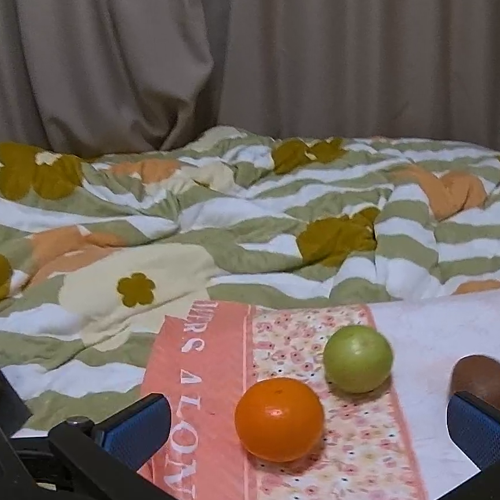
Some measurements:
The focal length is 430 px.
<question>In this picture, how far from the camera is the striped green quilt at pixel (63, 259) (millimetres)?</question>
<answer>737 millimetres</answer>
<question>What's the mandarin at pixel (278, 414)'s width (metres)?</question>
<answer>0.058 metres</answer>
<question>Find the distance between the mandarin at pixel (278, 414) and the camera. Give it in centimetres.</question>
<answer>26.3 centimetres</answer>
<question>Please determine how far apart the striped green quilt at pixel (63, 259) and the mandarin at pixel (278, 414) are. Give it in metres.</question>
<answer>0.674 metres</answer>
